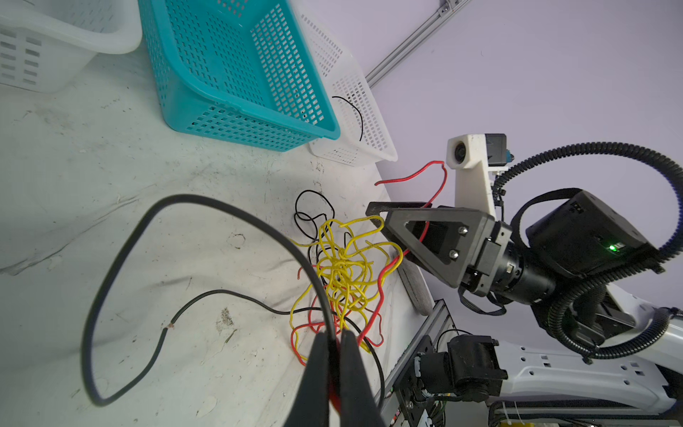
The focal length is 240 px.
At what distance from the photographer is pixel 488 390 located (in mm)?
378

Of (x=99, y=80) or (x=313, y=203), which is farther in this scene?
(x=313, y=203)

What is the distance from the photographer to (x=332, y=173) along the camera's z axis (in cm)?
54.8

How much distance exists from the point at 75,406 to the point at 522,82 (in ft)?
3.017

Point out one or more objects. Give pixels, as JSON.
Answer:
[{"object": "black cable", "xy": [88, 333]}]

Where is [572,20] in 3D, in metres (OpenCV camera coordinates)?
(0.564, -0.421, 0.569)

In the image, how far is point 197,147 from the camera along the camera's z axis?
31.2 centimetres

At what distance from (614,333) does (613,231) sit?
0.118 m

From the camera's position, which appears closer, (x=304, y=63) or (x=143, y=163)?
(x=143, y=163)

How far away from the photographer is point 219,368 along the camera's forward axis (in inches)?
9.19

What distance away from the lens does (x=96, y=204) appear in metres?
0.212

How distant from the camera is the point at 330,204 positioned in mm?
489

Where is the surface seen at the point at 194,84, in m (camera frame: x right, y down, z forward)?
(-0.124, -0.103, 0.211)

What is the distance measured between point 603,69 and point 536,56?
5.30 inches

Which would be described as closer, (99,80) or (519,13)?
(99,80)

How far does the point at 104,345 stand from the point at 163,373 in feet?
0.159

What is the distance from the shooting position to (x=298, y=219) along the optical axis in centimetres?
40.3

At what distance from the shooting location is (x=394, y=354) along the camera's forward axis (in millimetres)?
452
